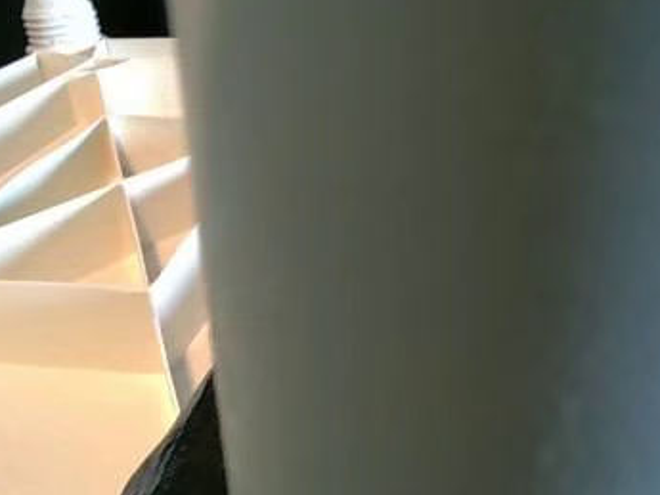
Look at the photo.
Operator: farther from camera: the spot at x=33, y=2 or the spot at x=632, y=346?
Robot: The spot at x=33, y=2.
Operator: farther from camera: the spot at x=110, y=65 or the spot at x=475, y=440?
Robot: The spot at x=110, y=65.
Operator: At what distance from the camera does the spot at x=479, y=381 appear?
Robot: 5.3 centimetres.
